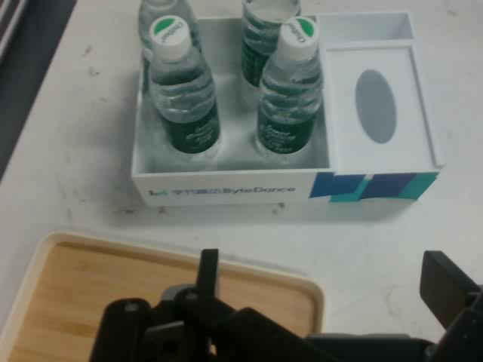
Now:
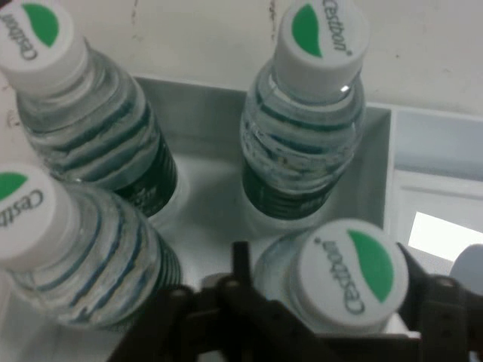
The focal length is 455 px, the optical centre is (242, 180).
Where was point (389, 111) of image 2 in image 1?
[314, 16]
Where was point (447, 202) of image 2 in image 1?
[351, 53]
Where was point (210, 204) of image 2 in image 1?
[226, 96]
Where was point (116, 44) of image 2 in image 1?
hidden
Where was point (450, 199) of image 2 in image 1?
[353, 51]
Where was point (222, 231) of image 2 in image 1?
[236, 109]
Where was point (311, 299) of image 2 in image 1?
[288, 41]
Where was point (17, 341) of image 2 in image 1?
[144, 155]
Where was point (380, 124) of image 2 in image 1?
hidden
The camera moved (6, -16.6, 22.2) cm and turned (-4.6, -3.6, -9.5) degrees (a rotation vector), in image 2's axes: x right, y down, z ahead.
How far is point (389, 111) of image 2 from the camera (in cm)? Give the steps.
Same point in image 1: (314, 16)
Lens distortion: small
Without the rotation = (314, 16) rotated by (4.6, 3.6, 9.5) degrees = (377, -12)
Shift in y = -12 − 111 = -123 px
Pixels from centre = -12 − 180 = -192 px
Depth = (focal length × move down − pixels from centre × move ahead) ÷ shift = (455 × (-16.6) − (-192) × 22.2) ÷ (-123) = (-7553 − (-4262.4)) ÷ (-123) = -3290.6 ÷ (-123) = 26.8 cm
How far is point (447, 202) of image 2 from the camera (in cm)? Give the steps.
Same point in image 1: (351, 53)
Lens distortion: small
Without the rotation = (351, 53) rotated by (4.6, 3.6, 9.5) degrees = (408, 33)
Shift in y = 33 − 202 = -169 px
Pixels from centre = 33 − 180 = -147 px
Depth = (focal length × move down − pixels from centre × move ahead) ÷ shift = (455 × (-16.6) − (-147) × 22.2) ÷ (-169) = (-7553 − (-3263.4)) ÷ (-169) = -4289.6 ÷ (-169) = 25.4 cm
